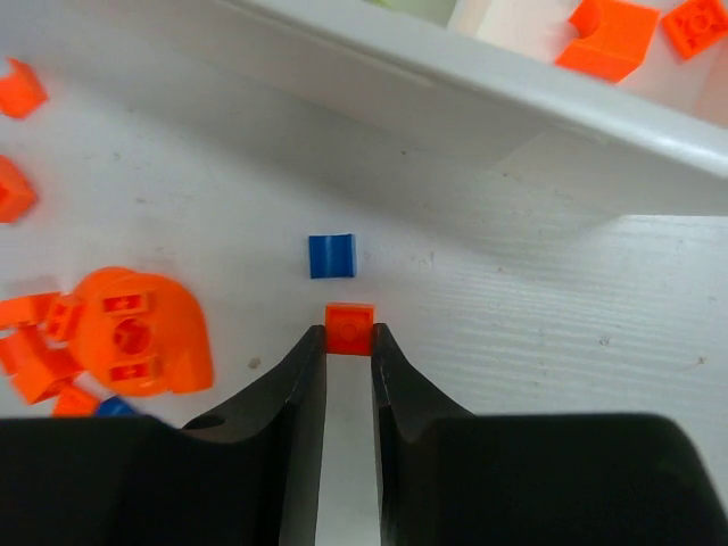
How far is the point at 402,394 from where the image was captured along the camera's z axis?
0.285 ft

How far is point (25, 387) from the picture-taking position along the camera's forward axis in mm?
171

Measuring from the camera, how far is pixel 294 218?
6.68 inches

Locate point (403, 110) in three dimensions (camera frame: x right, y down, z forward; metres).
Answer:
(0.010, -0.043, 0.116)

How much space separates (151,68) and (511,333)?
0.17m

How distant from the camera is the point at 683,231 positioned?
0.15m

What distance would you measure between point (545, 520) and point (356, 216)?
143mm

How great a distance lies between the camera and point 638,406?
159 mm

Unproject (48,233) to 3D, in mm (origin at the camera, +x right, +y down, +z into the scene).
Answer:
(-131, -17, 183)

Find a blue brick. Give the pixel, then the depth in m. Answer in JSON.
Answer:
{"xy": [331, 256], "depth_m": 0.163}

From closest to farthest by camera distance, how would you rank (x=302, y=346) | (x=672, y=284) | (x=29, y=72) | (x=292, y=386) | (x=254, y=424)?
(x=254, y=424) → (x=292, y=386) → (x=302, y=346) → (x=672, y=284) → (x=29, y=72)

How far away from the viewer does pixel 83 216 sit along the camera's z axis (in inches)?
7.09

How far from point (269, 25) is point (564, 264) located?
4.87 inches

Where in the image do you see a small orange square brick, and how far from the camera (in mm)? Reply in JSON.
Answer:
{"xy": [349, 328], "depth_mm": 149}

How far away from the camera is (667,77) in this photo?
14.6 cm

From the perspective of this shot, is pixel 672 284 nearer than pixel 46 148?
Yes

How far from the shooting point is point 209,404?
0.586 ft

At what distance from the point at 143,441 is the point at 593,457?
0.03m

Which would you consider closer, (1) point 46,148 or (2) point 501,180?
(2) point 501,180
